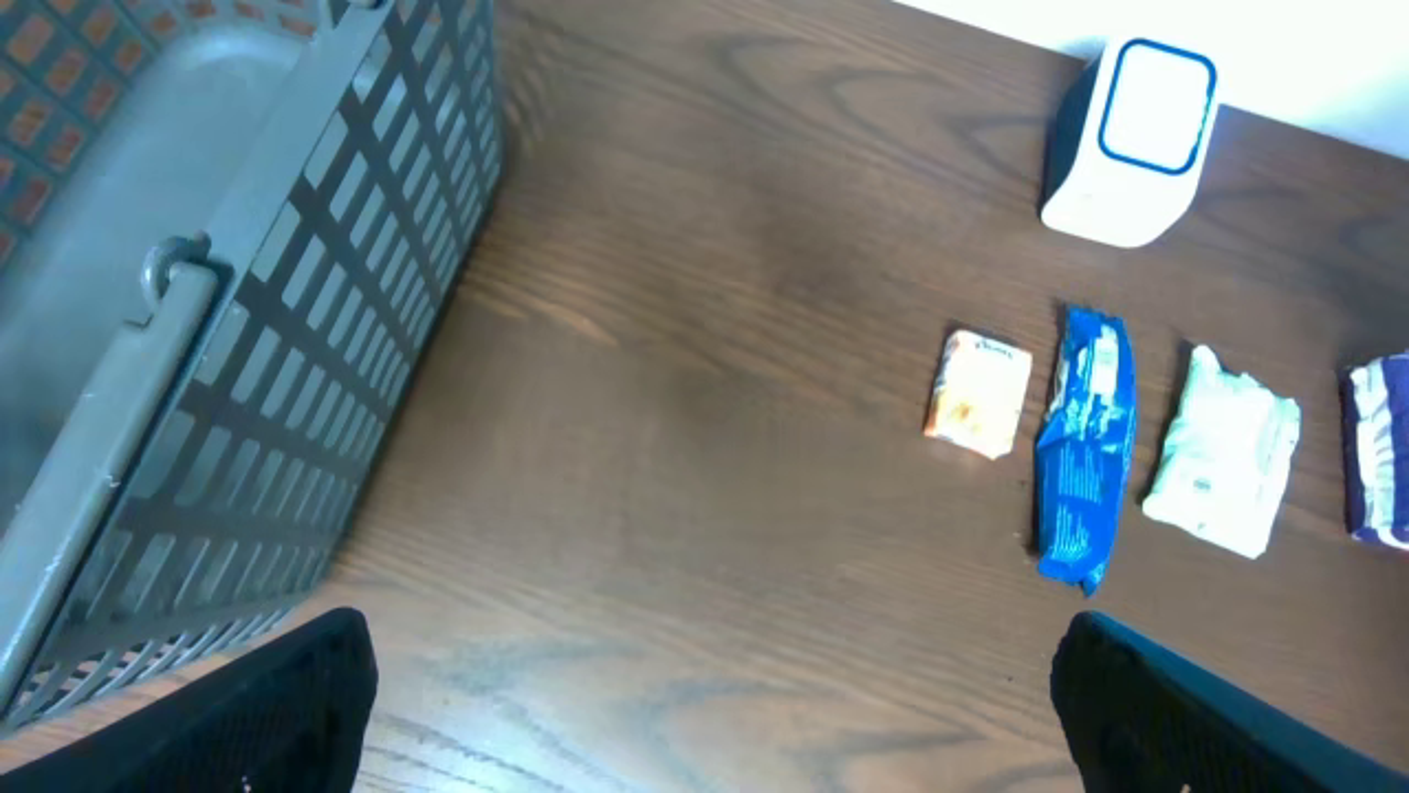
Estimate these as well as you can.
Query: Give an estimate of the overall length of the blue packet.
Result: 0.184 m
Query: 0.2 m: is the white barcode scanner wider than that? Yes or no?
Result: no
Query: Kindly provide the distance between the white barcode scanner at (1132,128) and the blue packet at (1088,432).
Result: 0.211 m
